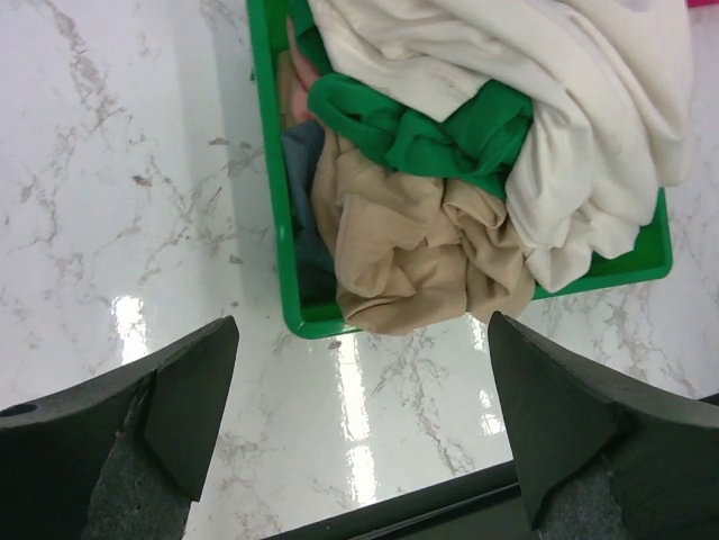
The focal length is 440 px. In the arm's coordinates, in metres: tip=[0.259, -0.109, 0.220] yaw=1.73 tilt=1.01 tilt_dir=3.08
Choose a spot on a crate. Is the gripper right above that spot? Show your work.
Crate: at (312, 321)
Spot straight below the gripper: (288, 320)
Error right in the picture ≈ 0.016 m
Error up in the picture ≈ -0.001 m
Picture right, in the arm's axes = (cos(yaw), sin(yaw)) = (cos(1.73), sin(1.73)) = (-0.159, 0.987)
Picture up, in the arm's axes = (-sin(yaw), cos(yaw)) = (-0.987, -0.159)
Move = error right · picture right + error up · picture up = 0.016 · (-0.159, 0.987) + (-0.001) · (-0.987, -0.159) = (-0.002, 0.016) m
Target = tip + move = (0.259, -0.109) + (-0.002, 0.016) = (0.257, -0.093) m
Length of the move = √((-0.002)² + 0.016²) = 0.016 m
Lined up (within 0.02 m)? 0.016 < 0.02, so yes
